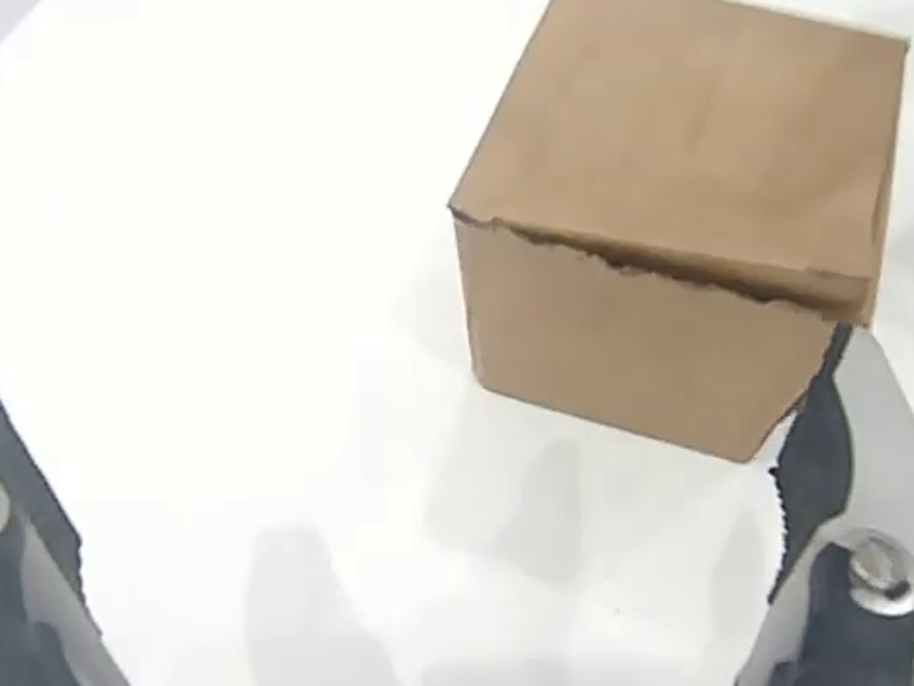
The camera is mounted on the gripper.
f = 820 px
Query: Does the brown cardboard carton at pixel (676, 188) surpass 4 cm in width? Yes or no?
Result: Yes.
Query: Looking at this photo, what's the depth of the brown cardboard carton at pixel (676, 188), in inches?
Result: 6.3 in.
